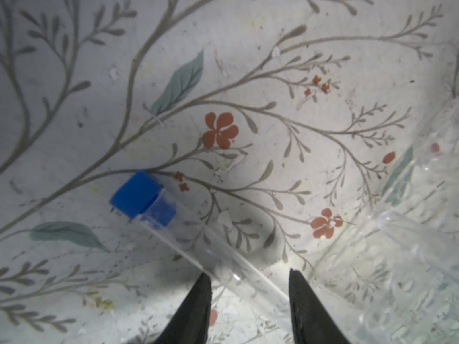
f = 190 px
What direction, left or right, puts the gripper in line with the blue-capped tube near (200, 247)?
Left
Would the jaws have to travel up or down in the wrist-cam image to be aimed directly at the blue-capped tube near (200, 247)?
Up
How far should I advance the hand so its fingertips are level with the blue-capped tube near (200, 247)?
0.8 centimetres
